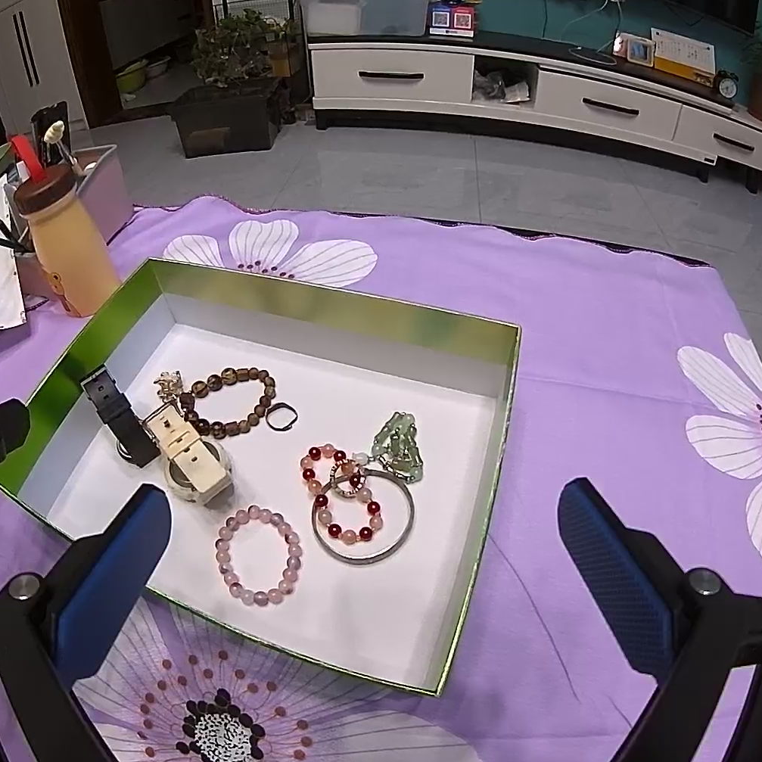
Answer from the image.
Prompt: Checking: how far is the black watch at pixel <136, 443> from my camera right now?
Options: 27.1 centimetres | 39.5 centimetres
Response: 27.1 centimetres

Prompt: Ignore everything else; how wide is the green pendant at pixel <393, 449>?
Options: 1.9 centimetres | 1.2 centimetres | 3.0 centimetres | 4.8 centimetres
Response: 3.0 centimetres

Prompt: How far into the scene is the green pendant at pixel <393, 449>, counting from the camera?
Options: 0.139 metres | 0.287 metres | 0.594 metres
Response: 0.287 metres

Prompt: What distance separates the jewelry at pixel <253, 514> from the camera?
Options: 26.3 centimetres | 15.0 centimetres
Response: 26.3 centimetres

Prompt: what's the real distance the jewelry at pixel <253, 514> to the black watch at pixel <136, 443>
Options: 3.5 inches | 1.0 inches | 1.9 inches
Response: 3.5 inches

